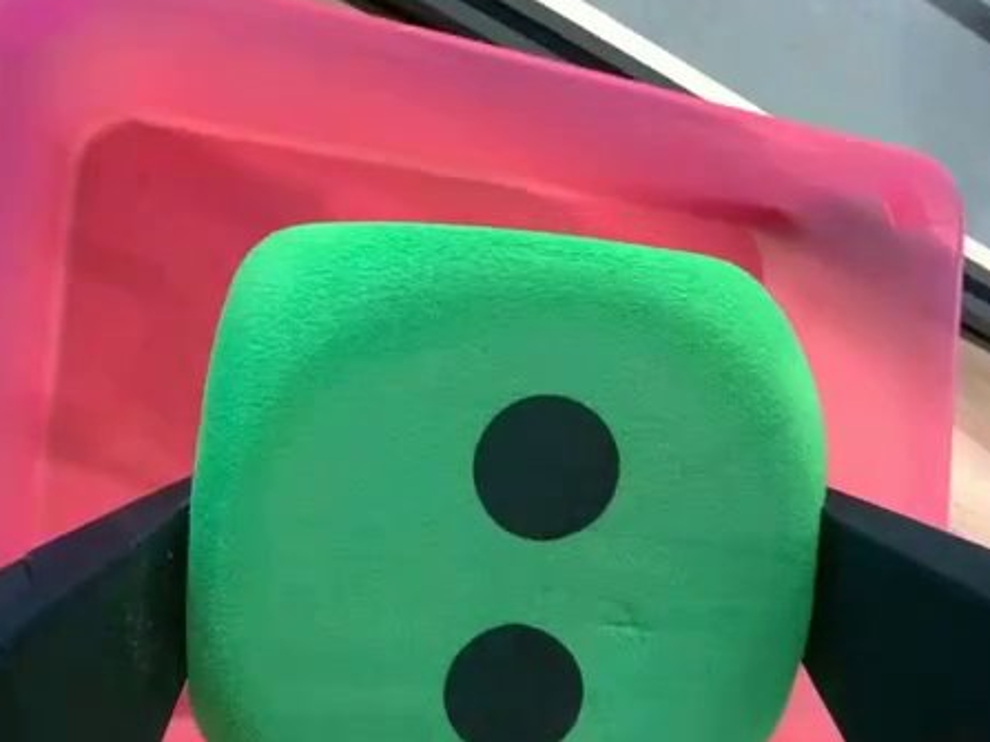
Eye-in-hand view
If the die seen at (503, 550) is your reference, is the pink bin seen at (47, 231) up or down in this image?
up
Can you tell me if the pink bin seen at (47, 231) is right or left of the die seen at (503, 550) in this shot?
left
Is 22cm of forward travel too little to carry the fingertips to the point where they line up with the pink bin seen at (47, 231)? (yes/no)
no
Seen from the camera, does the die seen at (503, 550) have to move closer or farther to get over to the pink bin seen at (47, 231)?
farther
